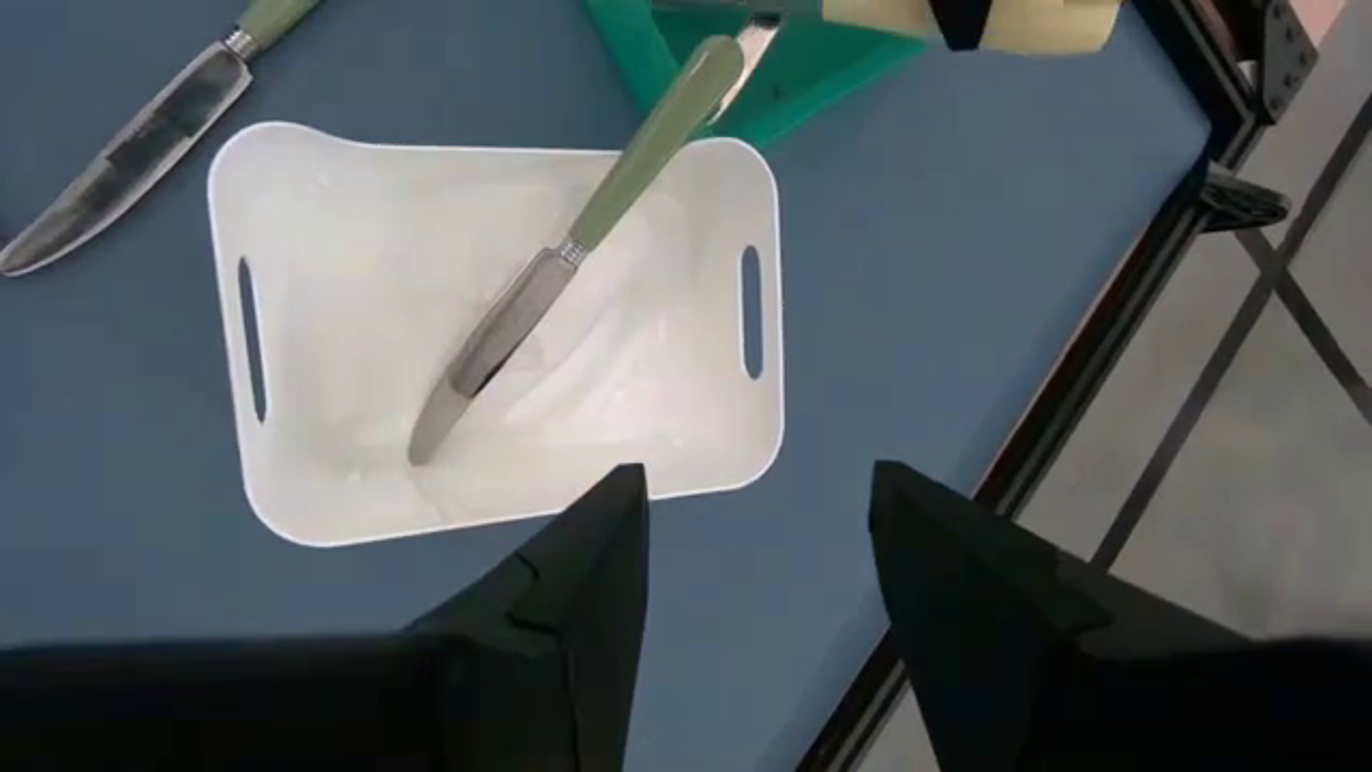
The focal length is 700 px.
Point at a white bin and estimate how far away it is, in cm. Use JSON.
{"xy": [322, 215], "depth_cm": 28.2}
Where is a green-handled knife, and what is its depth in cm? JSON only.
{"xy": [571, 245], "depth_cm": 28.1}
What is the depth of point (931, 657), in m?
0.083
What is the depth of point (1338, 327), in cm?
193.6
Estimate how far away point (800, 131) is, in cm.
36.3
